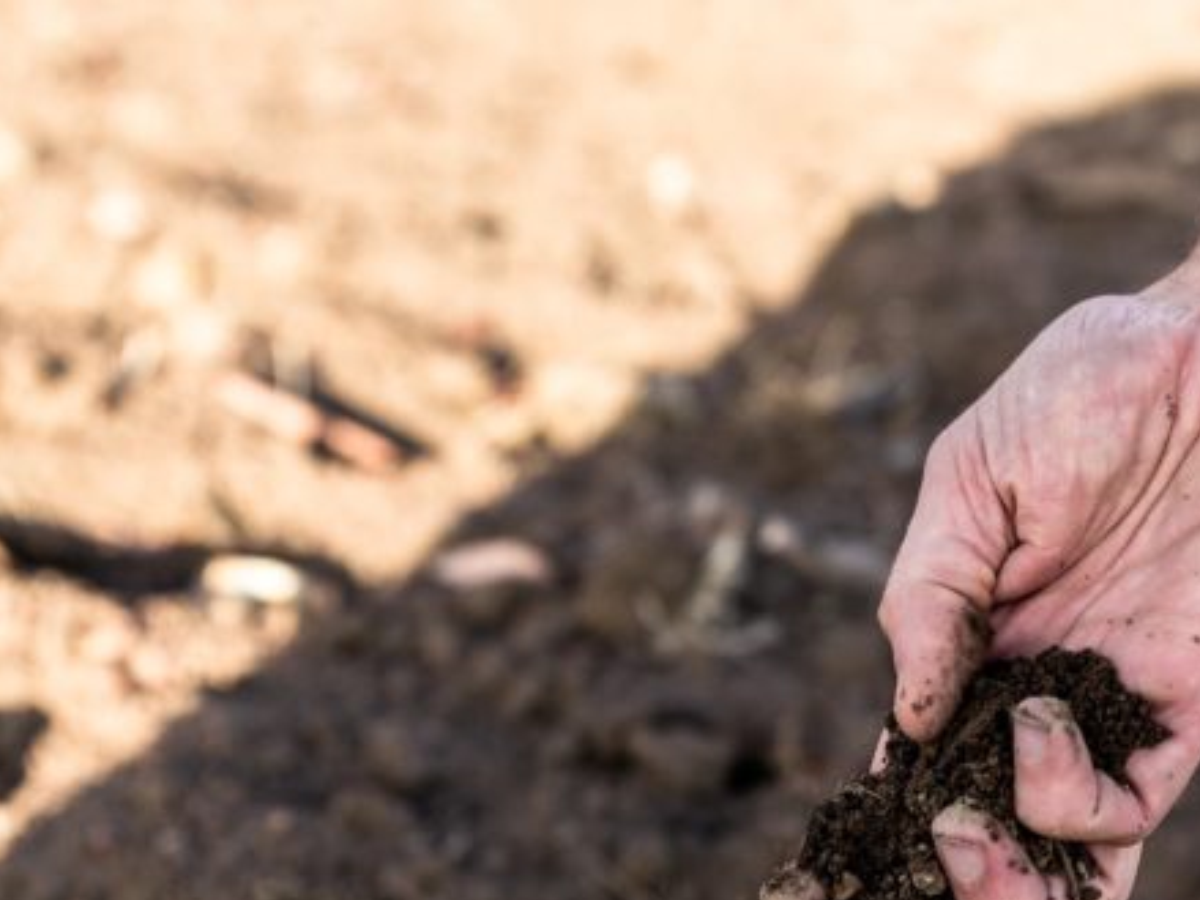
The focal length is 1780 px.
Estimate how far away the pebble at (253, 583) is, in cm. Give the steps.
Edge pixels: (201, 570), (306, 586)
True size ≈ 16.3 cm
Apparent size = √((306 - 201)² + (586 - 570)²) = 106 px
Depth = focal length × true size / apparent size = 1780 × 16.3 / 106 = 273.7 cm
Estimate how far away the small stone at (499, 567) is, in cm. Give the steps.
Edge pixels: (431, 567), (550, 559)
True size ≈ 18.8 cm
Apparent size = √((550 - 431)² + (567 - 559)²) = 119 px
Depth = focal length × true size / apparent size = 1780 × 18.8 / 119 = 281.2 cm
